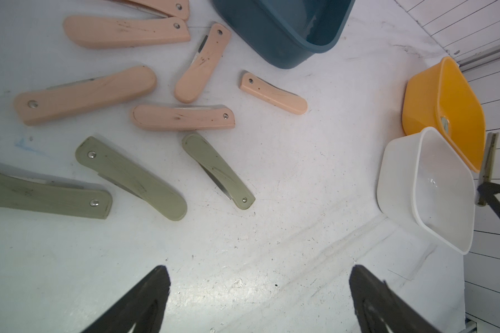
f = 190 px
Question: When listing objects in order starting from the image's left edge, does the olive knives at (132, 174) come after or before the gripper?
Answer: Before.

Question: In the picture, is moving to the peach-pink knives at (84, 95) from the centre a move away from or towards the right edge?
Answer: Away from.

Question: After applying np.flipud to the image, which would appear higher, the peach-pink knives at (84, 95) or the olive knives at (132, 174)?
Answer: The olive knives.

